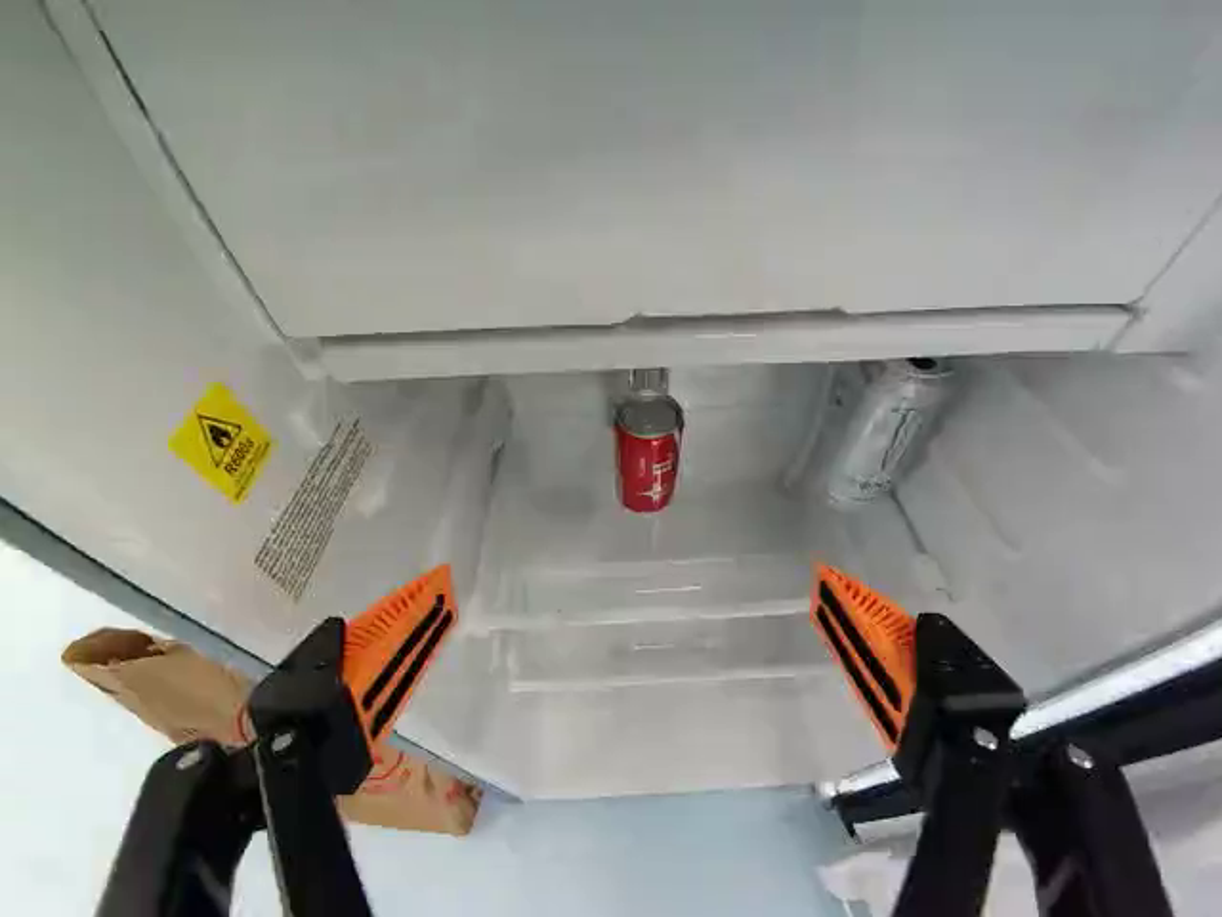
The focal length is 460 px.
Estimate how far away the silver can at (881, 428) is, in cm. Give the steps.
Real span ≈ 5.7 cm
Opposite edges: (852, 414), (917, 447)
Span in the image = √((917 - 852)² + (447 - 414)²) = 73 px
Depth = focal length × real span / span in the image = 460 × 5.7 / 73 = 35.9 cm
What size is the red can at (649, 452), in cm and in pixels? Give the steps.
Real span ≈ 10.2 cm
Opposite edges: (649, 396), (649, 511)
Span in the image = 511 - 396 = 115 px
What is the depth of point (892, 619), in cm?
14.2
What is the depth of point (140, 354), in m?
0.123
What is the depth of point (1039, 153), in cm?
13.2
